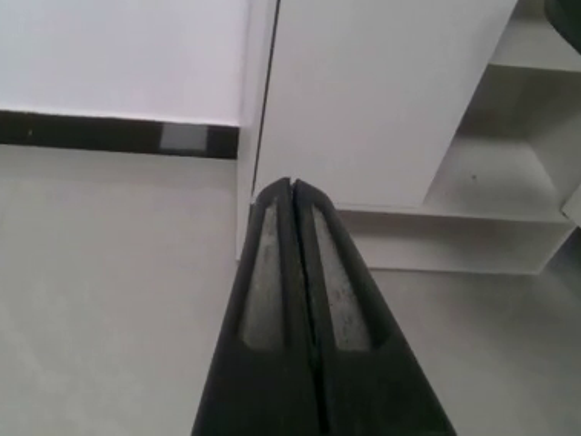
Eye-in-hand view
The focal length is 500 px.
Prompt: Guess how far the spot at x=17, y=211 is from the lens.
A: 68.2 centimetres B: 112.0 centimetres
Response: A

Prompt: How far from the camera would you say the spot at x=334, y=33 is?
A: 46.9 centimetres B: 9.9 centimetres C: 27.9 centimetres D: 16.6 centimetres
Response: A

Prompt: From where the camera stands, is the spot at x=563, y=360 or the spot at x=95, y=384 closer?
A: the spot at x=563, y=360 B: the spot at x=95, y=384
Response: B

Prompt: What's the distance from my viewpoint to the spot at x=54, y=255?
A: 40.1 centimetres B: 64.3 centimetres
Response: B

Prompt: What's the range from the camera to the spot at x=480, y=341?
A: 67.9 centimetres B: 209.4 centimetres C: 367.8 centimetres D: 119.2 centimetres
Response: A

